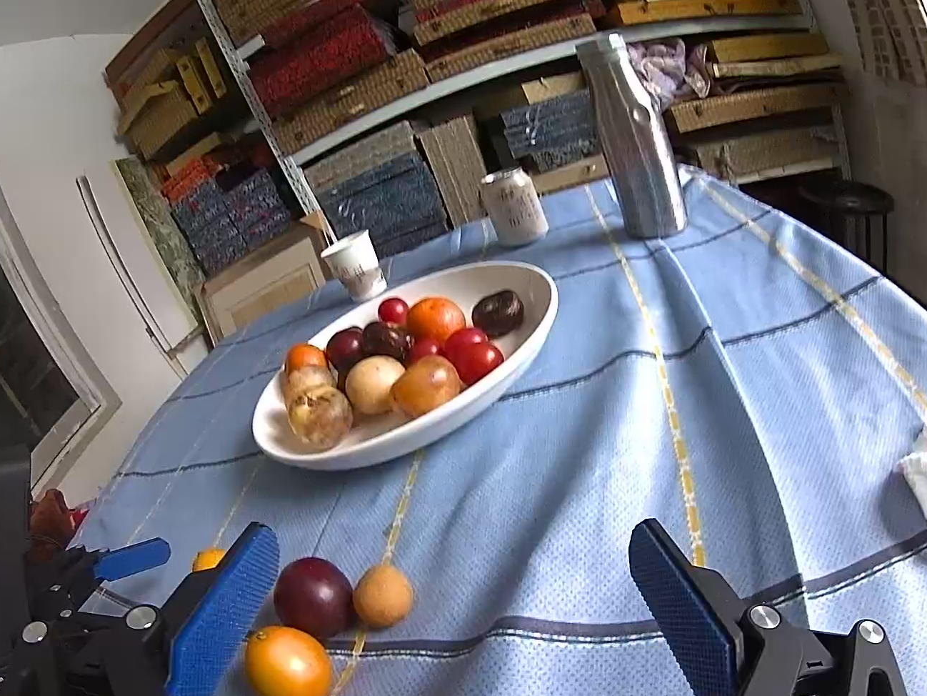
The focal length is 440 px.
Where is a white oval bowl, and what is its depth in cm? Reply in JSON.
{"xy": [525, 286], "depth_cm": 34.5}
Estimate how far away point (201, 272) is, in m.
1.59
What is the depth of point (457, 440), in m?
0.27
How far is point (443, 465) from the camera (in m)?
0.25
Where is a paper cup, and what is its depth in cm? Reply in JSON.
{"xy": [355, 265], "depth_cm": 55.3}
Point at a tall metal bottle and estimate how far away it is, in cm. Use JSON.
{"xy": [639, 136], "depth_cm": 33.3}
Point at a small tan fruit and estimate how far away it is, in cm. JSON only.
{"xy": [383, 595], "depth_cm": 17.4}
